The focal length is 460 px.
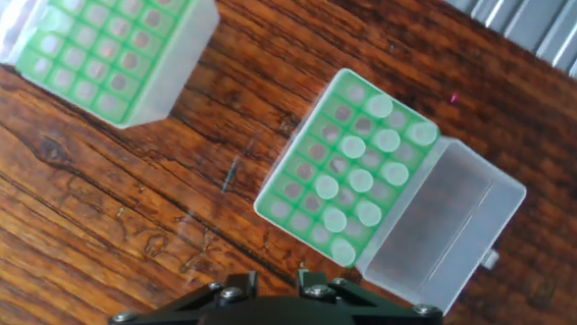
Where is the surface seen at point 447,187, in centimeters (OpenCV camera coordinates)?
(16.0, 2.6, 46.9)

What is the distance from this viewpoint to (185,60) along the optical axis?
0.398 metres

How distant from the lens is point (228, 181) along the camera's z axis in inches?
18.40

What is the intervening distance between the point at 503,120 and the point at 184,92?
0.322 m

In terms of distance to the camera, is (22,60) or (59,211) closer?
(22,60)

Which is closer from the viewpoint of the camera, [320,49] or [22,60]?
[22,60]

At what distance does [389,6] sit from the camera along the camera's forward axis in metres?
0.453

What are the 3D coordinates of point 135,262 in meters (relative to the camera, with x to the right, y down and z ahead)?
(-0.157, 0.102, 0.474)

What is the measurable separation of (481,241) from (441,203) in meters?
0.090

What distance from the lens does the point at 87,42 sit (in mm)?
318

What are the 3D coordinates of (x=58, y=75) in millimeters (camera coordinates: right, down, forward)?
(-160, -60, 320)

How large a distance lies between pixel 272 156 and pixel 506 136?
237mm

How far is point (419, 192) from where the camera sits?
1.538 feet

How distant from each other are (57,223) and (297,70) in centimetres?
28.7

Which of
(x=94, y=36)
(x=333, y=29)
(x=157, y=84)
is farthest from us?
(x=333, y=29)

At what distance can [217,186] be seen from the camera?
0.468 meters

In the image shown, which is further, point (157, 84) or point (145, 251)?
point (145, 251)

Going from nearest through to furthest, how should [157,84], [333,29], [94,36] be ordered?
[94,36], [157,84], [333,29]

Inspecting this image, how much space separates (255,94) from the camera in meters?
0.459

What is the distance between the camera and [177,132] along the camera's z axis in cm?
46.0

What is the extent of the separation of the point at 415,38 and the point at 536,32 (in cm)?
12.3

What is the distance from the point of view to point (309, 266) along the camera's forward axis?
1.573 feet

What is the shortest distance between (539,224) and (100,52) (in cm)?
44.4
